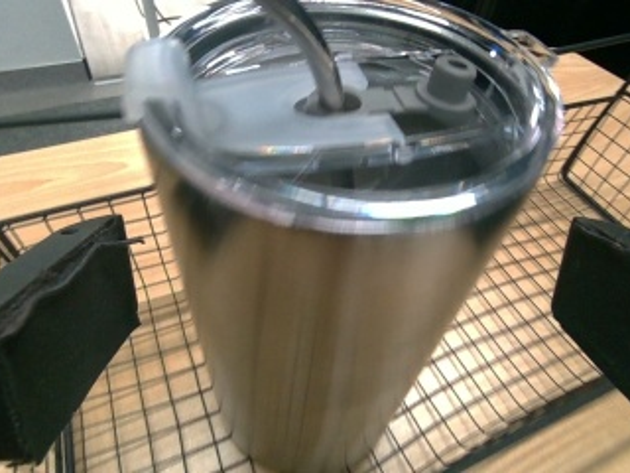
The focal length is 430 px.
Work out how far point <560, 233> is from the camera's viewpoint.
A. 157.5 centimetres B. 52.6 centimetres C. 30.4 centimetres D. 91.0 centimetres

C. 30.4 centimetres

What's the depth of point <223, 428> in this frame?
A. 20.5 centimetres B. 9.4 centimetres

A. 20.5 centimetres

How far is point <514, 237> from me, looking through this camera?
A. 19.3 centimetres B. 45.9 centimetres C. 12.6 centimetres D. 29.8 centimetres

D. 29.8 centimetres

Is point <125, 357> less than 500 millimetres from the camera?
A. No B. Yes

B. Yes

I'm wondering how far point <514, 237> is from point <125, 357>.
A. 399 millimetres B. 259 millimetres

B. 259 millimetres

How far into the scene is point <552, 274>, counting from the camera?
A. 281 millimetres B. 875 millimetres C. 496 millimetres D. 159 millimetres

A. 281 millimetres

